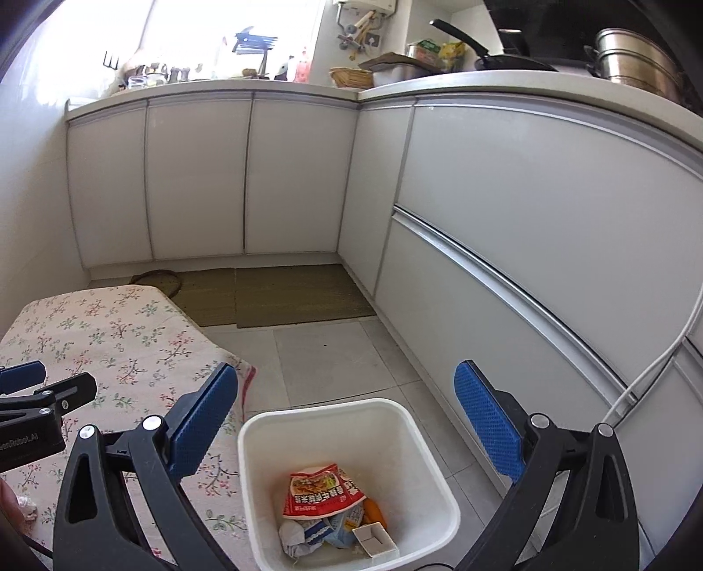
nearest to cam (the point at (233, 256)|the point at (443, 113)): the point at (443, 113)
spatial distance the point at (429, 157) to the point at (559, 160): 34 cm
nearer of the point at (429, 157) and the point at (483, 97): the point at (483, 97)
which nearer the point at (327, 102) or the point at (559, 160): the point at (559, 160)
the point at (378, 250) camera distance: 85 cm
